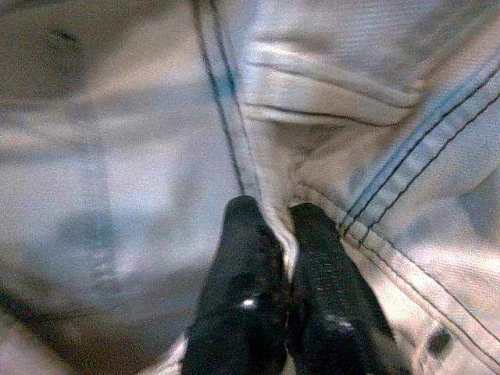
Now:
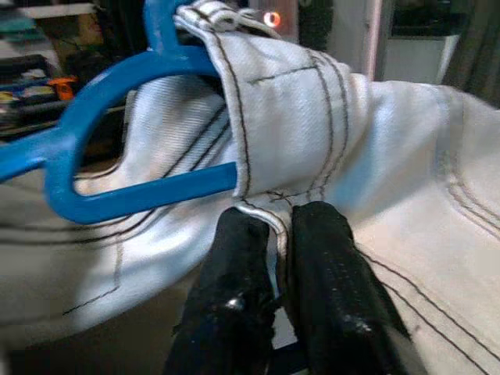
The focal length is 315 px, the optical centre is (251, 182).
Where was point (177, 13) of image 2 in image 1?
out of view
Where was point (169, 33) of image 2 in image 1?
out of view
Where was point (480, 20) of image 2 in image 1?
out of view
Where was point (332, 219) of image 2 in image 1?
on the gripper
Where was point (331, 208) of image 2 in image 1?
on the gripper
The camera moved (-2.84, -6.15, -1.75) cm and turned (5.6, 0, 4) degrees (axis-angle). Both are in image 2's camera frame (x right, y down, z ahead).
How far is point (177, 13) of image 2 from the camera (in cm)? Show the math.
In image 1: out of view, so can't triangulate
Depth ≈ 8.8 cm
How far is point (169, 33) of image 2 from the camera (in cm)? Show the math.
In image 1: out of view, so can't triangulate
Depth ≈ 8.8 cm
